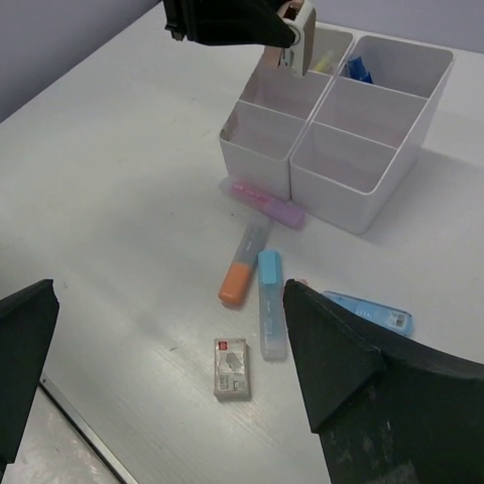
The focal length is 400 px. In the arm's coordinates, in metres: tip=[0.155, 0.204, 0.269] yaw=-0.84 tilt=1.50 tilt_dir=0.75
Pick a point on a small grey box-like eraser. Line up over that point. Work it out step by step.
Small grey box-like eraser: at (230, 365)
Where the gripper would land: (249, 424)
Gap right in the picture ≈ -0.012 m
Gap up in the picture ≈ 0.050 m
Picture right, in the arm's axes = (cos(yaw), sin(yaw)) = (cos(-0.84), sin(-0.84)) = (0.667, -0.745)
Picture up, in the arm's axes = (-sin(yaw), cos(yaw)) = (0.745, 0.667)
Move = gap right × picture right + gap up × picture up = -0.012 × (0.667, -0.745) + 0.050 × (0.745, 0.667) = (0.029, 0.042) m
New position = tip + move = (0.155, 0.204) + (0.029, 0.042) = (0.184, 0.246) m
Length of the move = √(0.029² + 0.042²) = 0.051 m
Lined up to begin with (within 0.02 m)? 0.051 ≥ 0.02, so no
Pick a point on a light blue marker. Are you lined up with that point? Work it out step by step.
Light blue marker: at (270, 271)
Where the gripper would land: (249, 424)
Gap right in the picture ≈ 0.036 m
Gap up in the picture ≈ 0.144 m
Picture right, in the arm's axes = (cos(yaw), sin(yaw)) = (cos(-0.84), sin(-0.84)) = (0.667, -0.745)
Picture up, in the arm's axes = (-sin(yaw), cos(yaw)) = (0.745, 0.667)
Move = gap right × picture right + gap up × picture up = 0.036 × (0.667, -0.745) + 0.144 × (0.745, 0.667) = (0.131, 0.069) m
New position = tip + move = (0.155, 0.204) + (0.131, 0.069) = (0.286, 0.273) m
Length of the move = √(0.131² + 0.069²) = 0.148 m
Lined up (within 0.02 m)? 0.148 ≥ 0.02, so no
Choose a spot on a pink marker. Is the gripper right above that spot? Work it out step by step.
Pink marker: at (288, 214)
Where the gripper would land: (249, 424)
Gap right in the picture ≈ 0.065 m
Gap up in the picture ≈ 0.215 m
Picture right, in the arm's axes = (cos(yaw), sin(yaw)) = (cos(-0.84), sin(-0.84)) = (0.667, -0.745)
Picture up, in the arm's axes = (-sin(yaw), cos(yaw)) = (0.745, 0.667)
Move = gap right × picture right + gap up × picture up = 0.065 × (0.667, -0.745) + 0.215 × (0.745, 0.667) = (0.204, 0.095) m
New position = tip + move = (0.155, 0.204) + (0.204, 0.095) = (0.359, 0.299) m
Length of the move = √(0.204² + 0.095²) = 0.225 m
Lined up (within 0.02 m)? 0.225 ≥ 0.02, so no
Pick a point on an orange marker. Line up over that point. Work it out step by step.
Orange marker: at (232, 292)
Where the gripper would land: (249, 424)
Gap right in the picture ≈ -0.005 m
Gap up in the picture ≈ 0.124 m
Picture right, in the arm's axes = (cos(yaw), sin(yaw)) = (cos(-0.84), sin(-0.84)) = (0.667, -0.745)
Picture up, in the arm's axes = (-sin(yaw), cos(yaw)) = (0.745, 0.667)
Move = gap right × picture right + gap up × picture up = -0.005 × (0.667, -0.745) + 0.124 × (0.745, 0.667) = (0.089, 0.086) m
New position = tip + move = (0.155, 0.204) + (0.089, 0.086) = (0.244, 0.290) m
Length of the move = √(0.089² + 0.086²) = 0.124 m
Lined up to begin with (within 0.02 m)? 0.124 ≥ 0.02, so no
